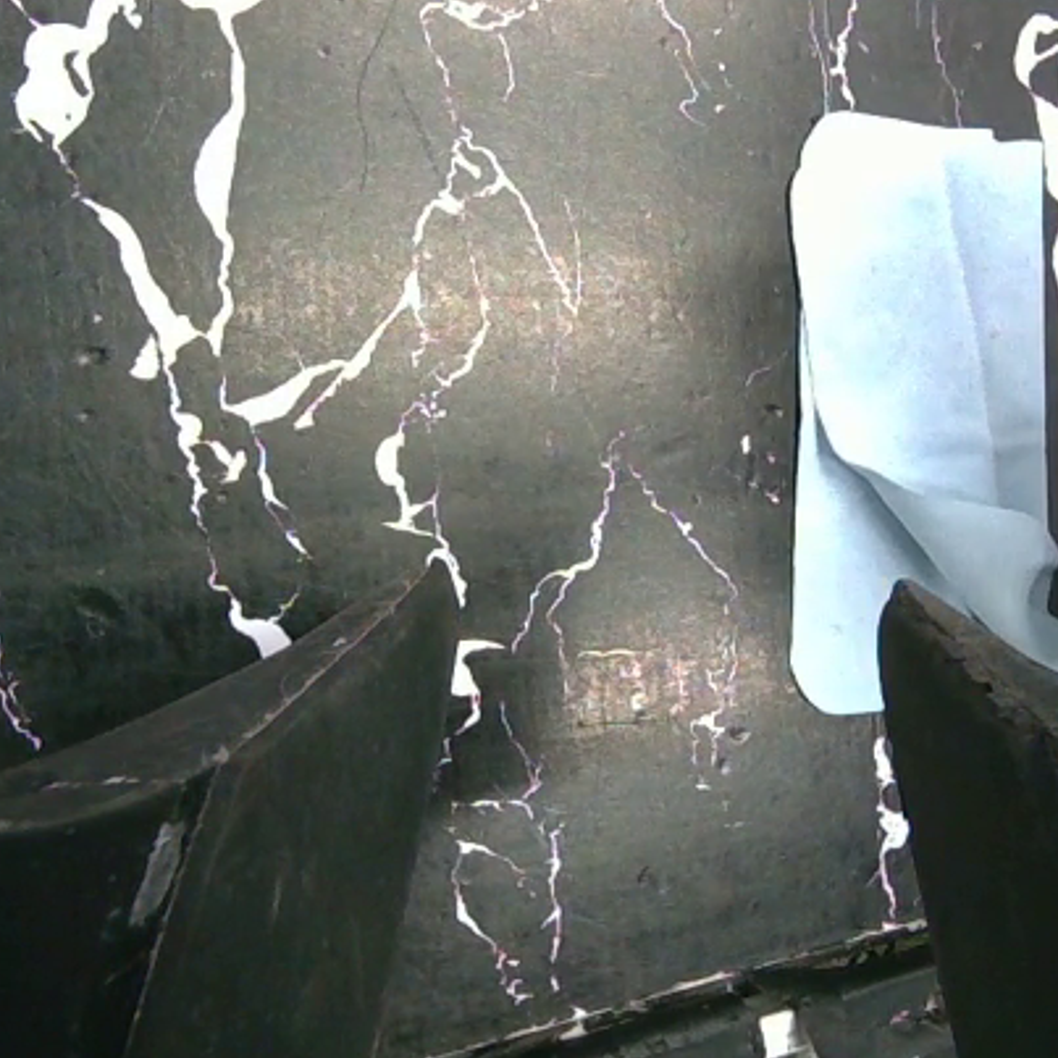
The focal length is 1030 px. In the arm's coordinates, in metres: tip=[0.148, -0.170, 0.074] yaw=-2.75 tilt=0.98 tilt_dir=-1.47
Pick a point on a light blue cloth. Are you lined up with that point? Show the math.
Light blue cloth: pixel (917, 221)
Spot straight below the gripper: (545, 579)
Offset right in the image ~ 0.087 m
Offset up in the image ~ 0.082 m
Image right, in the arm's axes = (cos(yaw), sin(yaw)) = (cos(-2.75), sin(-2.75)) = (-0.924, -0.382)
Image up, in the arm's axes = (-sin(yaw), cos(yaw)) = (0.382, -0.924)
Move = offset right * image right + offset up * image up = 0.087 * (-0.924, -0.382) + 0.082 * (0.382, -0.924) = (-0.049, -0.109) m
New position = tip + move = (0.148, -0.170) + (-0.049, -0.109) = (0.099, -0.279) m
Length of the move = sqrt((-0.049)**2 + (-0.109)**2) = 0.120 m
Lined up (within 0.02 m)? 0.120 >= 0.02, so no
